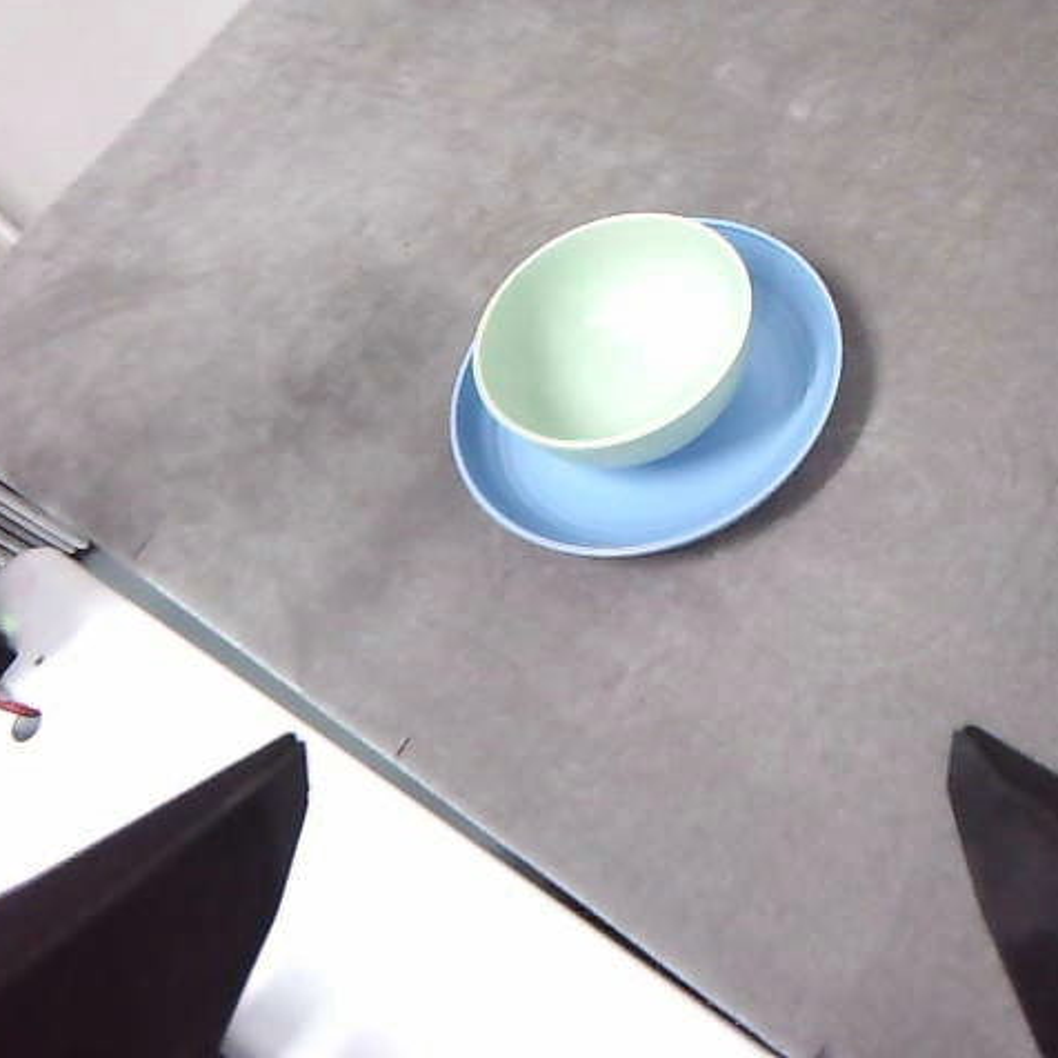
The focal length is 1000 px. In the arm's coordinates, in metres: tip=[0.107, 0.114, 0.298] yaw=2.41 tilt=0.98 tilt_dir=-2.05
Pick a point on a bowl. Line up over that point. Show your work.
Bowl: pixel (607, 347)
Going straight down, the gripper lands at: (909, 1023)
Error right in the picture ≈ -0.106 m
Error up in the picture ≈ 0.314 m
Picture right, in the arm's axes = (cos(yaw), sin(yaw)) = (cos(2.41), sin(2.41)) = (-0.744, 0.668)
Picture up, in the arm's axes = (-sin(yaw), cos(yaw)) = (-0.668, -0.744)
Move = error right × picture right + error up × picture up = -0.106 × (-0.744, 0.668) + 0.314 × (-0.668, -0.744) = (-0.131, -0.304) m
Target = tip + move = (0.107, 0.114) + (-0.131, -0.304) = (-0.024, -0.190) m
Length of the move = √((-0.131)² + (-0.304)²) = 0.331 m
Lined up before the move (within 0.02 m)? 0.331 ≥ 0.02, so no
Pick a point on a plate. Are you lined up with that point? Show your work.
Plate: pixel (570, 507)
Going straight down, the gripper lands at: (909, 1023)
Error right in the picture ≈ -0.127 m
Error up in the picture ≈ 0.225 m
Picture right, in the arm's axes = (cos(yaw), sin(yaw)) = (cos(2.41), sin(2.41)) = (-0.744, 0.668)
Picture up, in the arm's axes = (-sin(yaw), cos(yaw)) = (-0.668, -0.744)
Move = error right × picture right + error up × picture up = -0.127 × (-0.744, 0.668) + 0.225 × (-0.668, -0.744) = (-0.056, -0.252) m
Target = tip + move = (0.107, 0.114) + (-0.056, -0.252) = (0.051, -0.138) m
Length of the move = √((-0.056)² + (-0.252)²) = 0.258 m
Lined up (within 0.02 m)? 0.258 ≥ 0.02, so no
